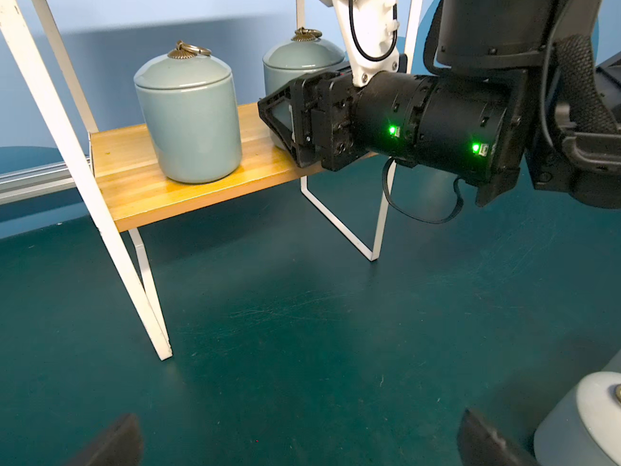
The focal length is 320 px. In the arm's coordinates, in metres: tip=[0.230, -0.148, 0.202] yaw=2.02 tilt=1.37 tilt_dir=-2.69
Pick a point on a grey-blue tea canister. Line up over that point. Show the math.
Grey-blue tea canister: pixel (185, 83)
Where the gripper would land: below the picture
Offset right in the picture ≈ -0.079 m
Offset up in the picture ≈ 0.196 m
Picture right, in the arm's axes = (cos(yaw), sin(yaw)) = (cos(2.02), sin(2.02)) = (-0.434, 0.901)
Picture up, in the arm's axes = (-sin(yaw), cos(yaw)) = (-0.901, -0.434)
Move = offset right * picture right + offset up * picture up = -0.079 * (-0.434, 0.901) + 0.196 * (-0.901, -0.434) = (-0.142, -0.156) m
Goal = tip + move = (0.230, -0.148) + (-0.142, -0.156) = (0.088, -0.304) m
Length of the move = sqrt((-0.142)^2 + (-0.156)^2) = 0.211 m
Lined up already (within 0.02 m)? 0.211 >= 0.02, so no
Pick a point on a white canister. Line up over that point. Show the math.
White canister: pixel (607, 451)
Where the gripper would land: below the picture
Offset right in the picture ≈ 0.184 m
Offset up in the picture ≈ 0.031 m
Picture right, in the arm's axes = (cos(yaw), sin(yaw)) = (cos(2.02), sin(2.02)) = (-0.434, 0.901)
Picture up, in the arm's axes = (-sin(yaw), cos(yaw)) = (-0.901, -0.434)
Move = offset right * picture right + offset up * picture up = 0.184 * (-0.434, 0.901) + 0.031 * (-0.901, -0.434) = (-0.108, 0.152) m
Goal = tip + move = (0.230, -0.148) + (-0.108, 0.152) = (0.122, 0.004) m
Length of the move = sqrt((-0.108)^2 + 0.152^2) = 0.186 m
Lined up already (within 0.02 m)? 0.186 >= 0.02, so no
